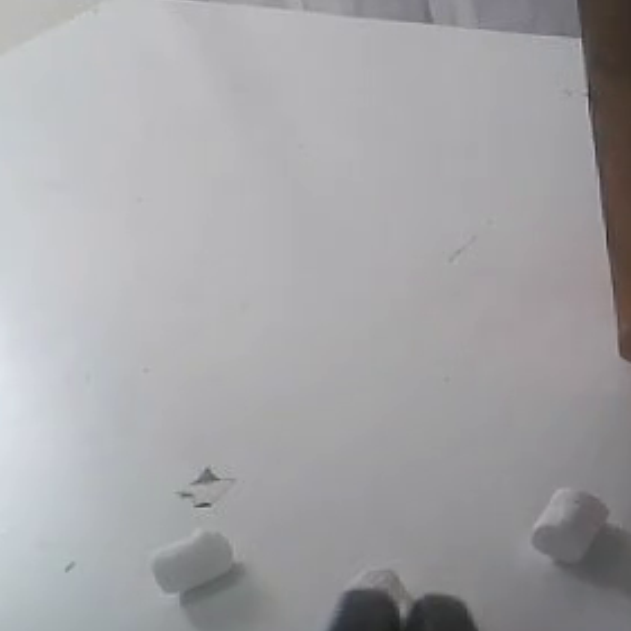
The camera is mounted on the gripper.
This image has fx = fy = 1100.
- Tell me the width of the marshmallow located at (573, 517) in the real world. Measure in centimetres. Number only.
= 2.2
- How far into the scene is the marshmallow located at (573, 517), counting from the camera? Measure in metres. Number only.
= 0.442
